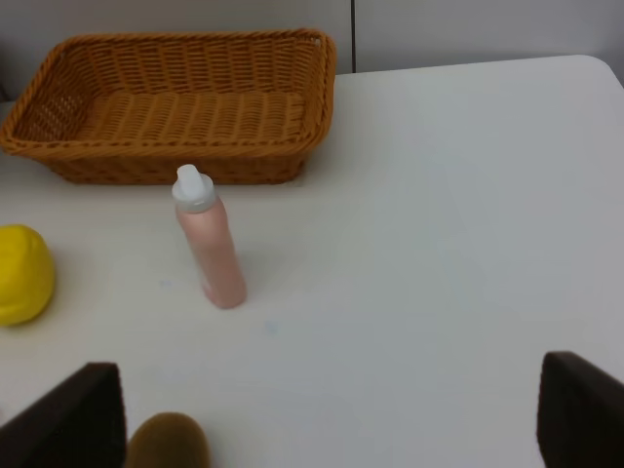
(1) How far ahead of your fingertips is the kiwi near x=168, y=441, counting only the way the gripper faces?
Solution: 7.1 inches
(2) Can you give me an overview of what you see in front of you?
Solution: I see a pale work surface with an empty brown woven basket at the back left and a pink bottle with a white cap in front of it. A rounded yellow object sits at the left edge, and a rounded brown object is partly visible at the bottom. The right side of the surface is mostly clear, and dark gripper fingers show at the lower left and right edges.
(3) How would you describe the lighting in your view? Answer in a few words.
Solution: Soft, even and slightly dim.
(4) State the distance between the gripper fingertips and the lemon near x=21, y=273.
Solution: 15.1 inches
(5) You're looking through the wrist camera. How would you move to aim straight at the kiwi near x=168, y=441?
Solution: 3.5 inches to the left and 6.7 inches down
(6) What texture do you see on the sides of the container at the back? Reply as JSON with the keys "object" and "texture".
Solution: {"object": "basket", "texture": "woven"}
